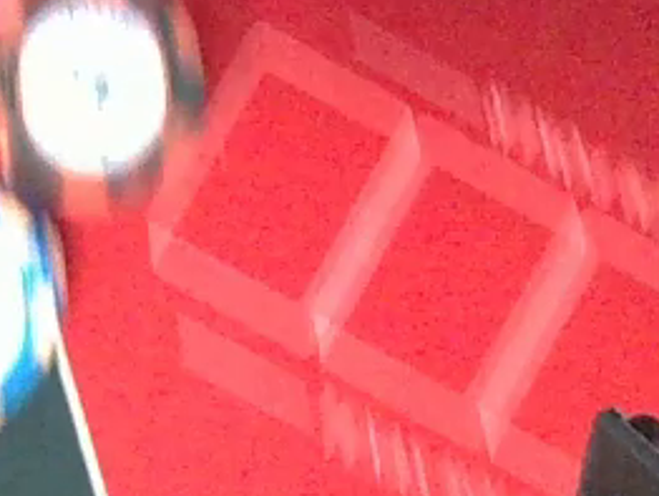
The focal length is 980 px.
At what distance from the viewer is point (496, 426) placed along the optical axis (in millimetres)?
201

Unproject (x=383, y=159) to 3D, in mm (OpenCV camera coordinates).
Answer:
(10, -17, 193)

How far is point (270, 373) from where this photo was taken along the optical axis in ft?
0.638

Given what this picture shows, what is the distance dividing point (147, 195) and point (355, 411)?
0.058 m

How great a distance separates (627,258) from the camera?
0.201 metres

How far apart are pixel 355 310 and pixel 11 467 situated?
0.073 m

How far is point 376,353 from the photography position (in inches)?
7.75

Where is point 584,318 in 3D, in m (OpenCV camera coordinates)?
(0.049, 0.013, 0.201)

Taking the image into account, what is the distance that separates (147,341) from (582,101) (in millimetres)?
97

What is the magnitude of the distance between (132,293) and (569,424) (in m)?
0.089

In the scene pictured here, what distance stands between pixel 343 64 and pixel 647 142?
0.061 metres

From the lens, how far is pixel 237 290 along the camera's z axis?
0.192m

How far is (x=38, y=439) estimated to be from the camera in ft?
0.624

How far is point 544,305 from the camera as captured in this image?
20.0cm

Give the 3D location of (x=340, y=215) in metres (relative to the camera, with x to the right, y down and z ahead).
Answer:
(0.002, -0.007, 0.193)

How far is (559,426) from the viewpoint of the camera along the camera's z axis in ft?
0.665

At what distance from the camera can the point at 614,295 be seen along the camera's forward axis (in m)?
0.202

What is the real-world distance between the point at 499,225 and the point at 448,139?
0.063ft
